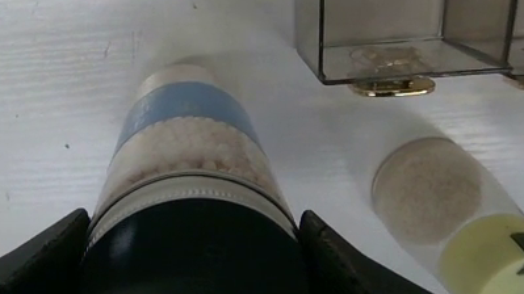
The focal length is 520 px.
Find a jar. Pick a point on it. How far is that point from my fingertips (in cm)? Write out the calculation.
Where the fingertips would meet: pixel (193, 216), depth ≈ 14.9 cm
Jar: pixel (443, 206), depth ≈ 25.0 cm
Ahead = object depth − fingertip depth = 25.0 − 14.9 = 10.1 cm
Right of the fingertips ≈ 11.8 cm
Down from the fingertips ≈ 0.7 cm
Straight-line distance = √(ahead² + right² + down²) = √(10.1² + 11.8² + 0.7²) = 15.5 cm
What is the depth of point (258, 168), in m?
0.144
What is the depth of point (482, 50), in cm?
23.3
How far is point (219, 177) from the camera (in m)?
0.126
